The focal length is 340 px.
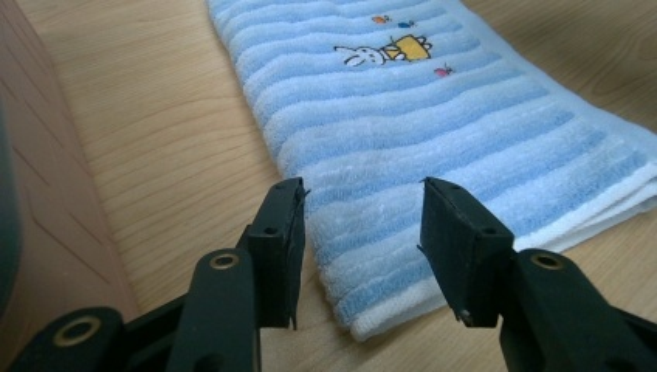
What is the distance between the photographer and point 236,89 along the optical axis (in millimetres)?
192

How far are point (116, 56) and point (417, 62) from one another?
0.184 meters

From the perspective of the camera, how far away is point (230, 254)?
70 millimetres

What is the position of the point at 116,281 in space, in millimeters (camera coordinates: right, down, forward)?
(-62, 28, 98)

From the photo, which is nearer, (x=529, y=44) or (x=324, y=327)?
(x=324, y=327)

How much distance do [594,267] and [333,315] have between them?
4.27 inches

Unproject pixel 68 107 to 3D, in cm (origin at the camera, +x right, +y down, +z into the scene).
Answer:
(-14.2, -4.3, 18.2)

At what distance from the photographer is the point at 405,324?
12.1 centimetres

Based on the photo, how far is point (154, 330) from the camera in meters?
0.061

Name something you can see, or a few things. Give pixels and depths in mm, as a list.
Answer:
- small embroidered rabbit (385, 51): 196 mm

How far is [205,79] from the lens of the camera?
196 mm

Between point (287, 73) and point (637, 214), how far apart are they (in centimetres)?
17.4

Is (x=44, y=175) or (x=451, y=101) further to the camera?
(x=451, y=101)

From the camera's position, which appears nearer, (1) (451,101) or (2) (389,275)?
(2) (389,275)

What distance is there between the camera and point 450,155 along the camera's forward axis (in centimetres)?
15.1

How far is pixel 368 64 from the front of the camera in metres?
0.185

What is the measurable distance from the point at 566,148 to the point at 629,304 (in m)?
0.067

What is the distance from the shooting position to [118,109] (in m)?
0.181
